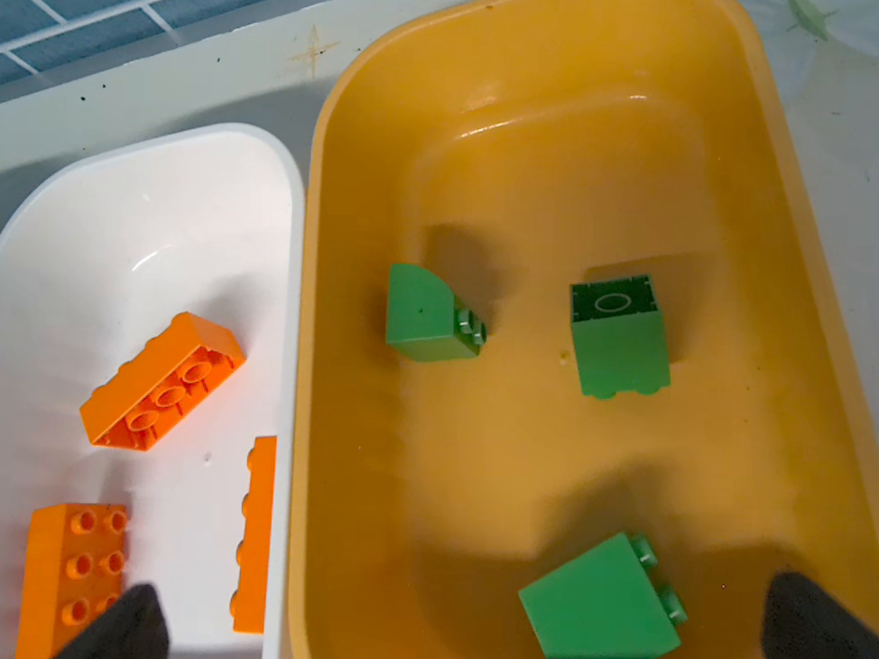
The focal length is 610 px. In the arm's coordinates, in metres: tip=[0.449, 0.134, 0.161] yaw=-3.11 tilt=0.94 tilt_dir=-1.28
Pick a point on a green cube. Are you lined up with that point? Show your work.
Green cube: pixel (602, 617)
Where the gripper would land if lowered vertically: (567, 579)
Error right in the picture ≈ 0.010 m
Error up in the picture ≈ -0.009 m
Picture right, in the arm's axes = (cos(yaw), sin(yaw)) = (cos(-3.11), sin(-3.11)) = (-1.000, -0.032)
Picture up, in the arm's axes = (-sin(yaw), cos(yaw)) = (0.032, -1.000)
Move = error right × picture right + error up × picture up = 0.010 × (-1.000, -0.032) + (-0.009) × (0.032, -1.000) = (-0.010, 0.009) m
New position = tip + move = (0.449, 0.134) + (-0.010, 0.009) = (0.439, 0.143) m
Length of the move = √((-0.010)² + 0.009²) = 0.013 m
Lined up (within 0.02 m)? 0.013 < 0.02, so yes
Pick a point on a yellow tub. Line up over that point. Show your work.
Yellow tub: pixel (554, 140)
Where the gripper would land if lowered vertically: (567, 579)
Error right in the picture ≈ 0.004 m
Error up in the picture ≈ 0.168 m
Picture right, in the arm's axes = (cos(yaw), sin(yaw)) = (cos(-3.11), sin(-3.11)) = (-1.000, -0.032)
Picture up, in the arm's axes = (-sin(yaw), cos(yaw)) = (0.032, -1.000)
Move = error right × picture right + error up × picture up = 0.004 × (-1.000, -0.032) + 0.168 × (0.032, -1.000) = (0.001, -0.168) m
New position = tip + move = (0.449, 0.134) + (0.001, -0.168) = (0.450, -0.034) m
Length of the move = √(0.001² + (-0.168)²) = 0.168 m
Lined up already (within 0.02 m)? 0.168 ≥ 0.02, so no
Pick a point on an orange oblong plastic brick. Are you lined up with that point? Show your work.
Orange oblong plastic brick: pixel (193, 355)
Where the gripper would land if lowered vertically: (567, 579)
Error right in the picture ≈ -0.160 m
Error up in the picture ≈ 0.083 m
Picture right, in the arm's axes = (cos(yaw), sin(yaw)) = (cos(-3.11), sin(-3.11)) = (-1.000, -0.032)
Picture up, in the arm's axes = (-sin(yaw), cos(yaw)) = (0.032, -1.000)
Move = error right × picture right + error up × picture up = -0.160 × (-1.000, -0.032) + 0.083 × (0.032, -1.000) = (0.163, -0.078) m
New position = tip + move = (0.449, 0.134) + (0.163, -0.078) = (0.612, 0.056) m
Length of the move = √(0.163² + (-0.078)²) = 0.181 m
Lined up (within 0.02 m)? 0.181 ≥ 0.02, so no
